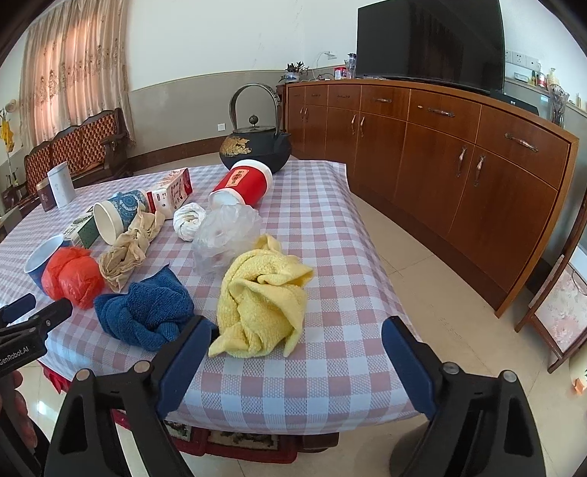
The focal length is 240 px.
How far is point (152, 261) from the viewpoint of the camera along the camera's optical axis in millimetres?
243

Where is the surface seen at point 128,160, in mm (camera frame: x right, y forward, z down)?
(-1856, 2061, -918)

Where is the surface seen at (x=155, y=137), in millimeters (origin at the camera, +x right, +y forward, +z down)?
(-1573, 2172, -1182)

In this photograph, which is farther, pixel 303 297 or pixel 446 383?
pixel 303 297

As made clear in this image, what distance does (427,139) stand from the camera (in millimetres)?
856

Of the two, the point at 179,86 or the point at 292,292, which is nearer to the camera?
the point at 292,292

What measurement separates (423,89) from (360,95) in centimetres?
46.8

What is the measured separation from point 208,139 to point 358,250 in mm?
2708

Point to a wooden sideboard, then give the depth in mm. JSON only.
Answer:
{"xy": [465, 158], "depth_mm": 707}

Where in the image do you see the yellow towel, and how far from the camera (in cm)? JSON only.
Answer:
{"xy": [264, 299], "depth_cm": 14.6}

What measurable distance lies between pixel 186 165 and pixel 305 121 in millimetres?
1304

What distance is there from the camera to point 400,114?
95.6cm

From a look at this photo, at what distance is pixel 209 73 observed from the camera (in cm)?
201.6

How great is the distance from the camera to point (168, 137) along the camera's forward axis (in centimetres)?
224.2

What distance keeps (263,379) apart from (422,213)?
1100mm

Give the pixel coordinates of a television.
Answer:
(430,40)

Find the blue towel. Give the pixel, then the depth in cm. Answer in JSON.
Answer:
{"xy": [146, 309], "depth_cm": 14.4}

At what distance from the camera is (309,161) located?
549mm

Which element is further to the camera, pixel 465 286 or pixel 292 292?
pixel 465 286

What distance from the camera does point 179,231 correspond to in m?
0.27

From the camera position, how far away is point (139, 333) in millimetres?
130
